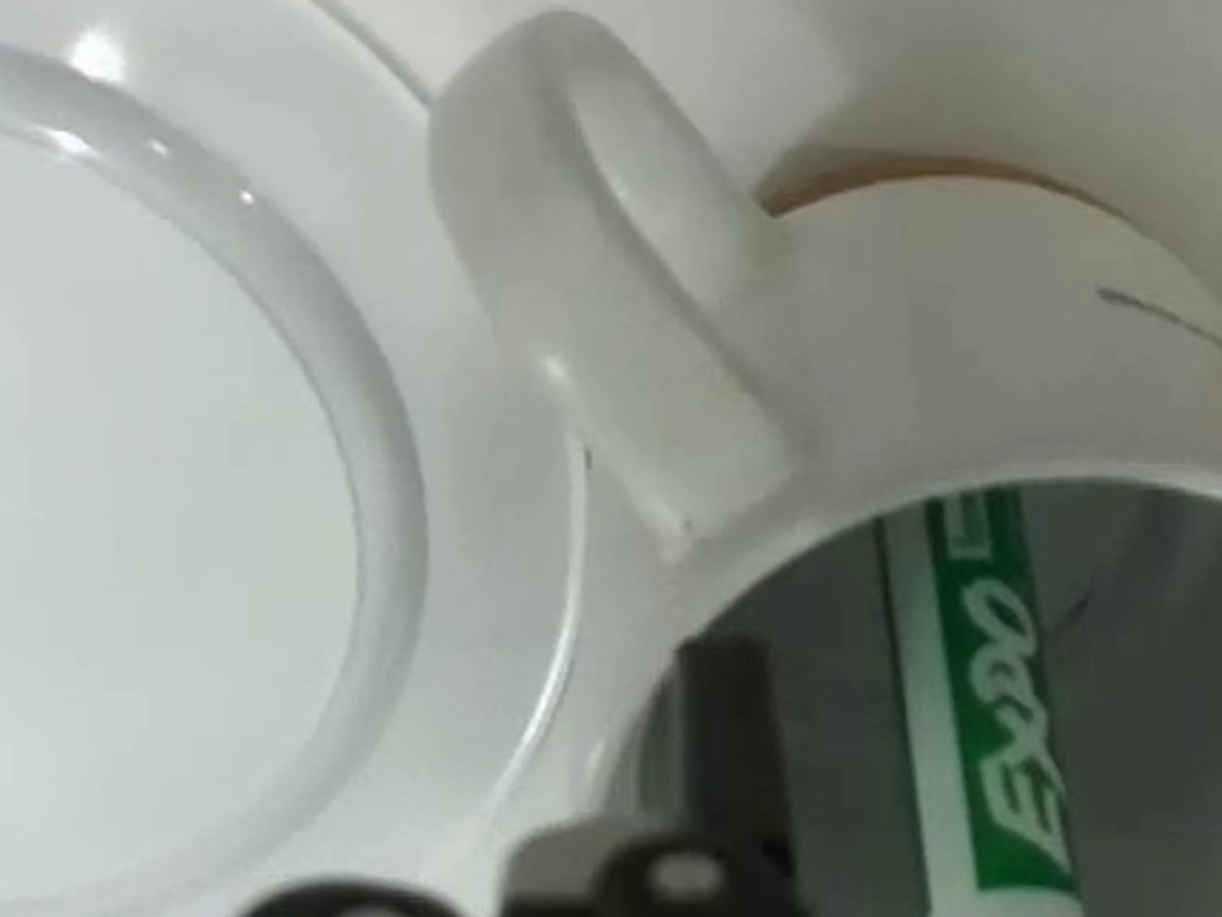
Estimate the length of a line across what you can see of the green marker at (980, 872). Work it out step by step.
Actual size ~ 1.5 cm
Edge pixels: (926, 882), (1070, 858)
Size in pixels = sqrt((1070 - 926)**2 + (882 - 858)**2) = 146 px
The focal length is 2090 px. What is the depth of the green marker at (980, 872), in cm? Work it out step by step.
Depth = focal length * actual size / size in pixels = 2090 * 1.5 / 146 = 21.5 cm
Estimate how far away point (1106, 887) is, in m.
0.248
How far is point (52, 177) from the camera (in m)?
0.273
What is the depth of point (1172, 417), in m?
0.189
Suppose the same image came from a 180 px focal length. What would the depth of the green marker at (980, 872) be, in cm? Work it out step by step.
Depth = focal length * actual size / size in pixels = 180 * 1.5 / 146 = 1.8 cm
